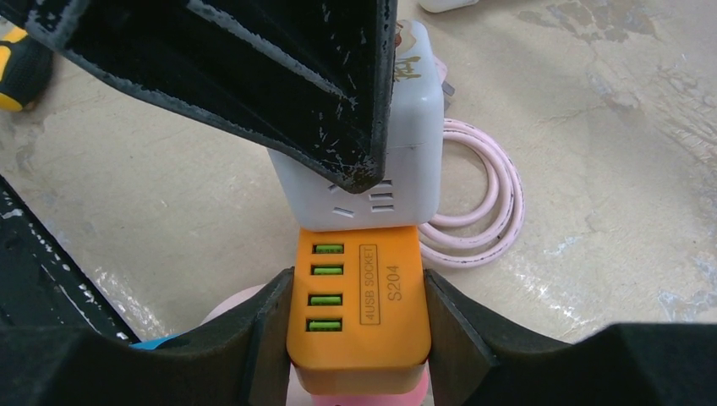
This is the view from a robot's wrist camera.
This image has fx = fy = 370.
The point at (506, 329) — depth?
That's 8.1 centimetres.
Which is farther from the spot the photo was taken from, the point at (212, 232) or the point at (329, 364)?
That's the point at (212, 232).
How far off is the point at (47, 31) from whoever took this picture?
I'd estimate 5.8 centimetres.
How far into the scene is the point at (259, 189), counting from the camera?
Looks like 24.7 centimetres.
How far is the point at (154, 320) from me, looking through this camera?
Maybe 22.0 centimetres.
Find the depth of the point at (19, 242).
The camera is 22.8 centimetres from the point at (19, 242).
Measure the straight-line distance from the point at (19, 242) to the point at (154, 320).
Straight line: 10.1 centimetres.
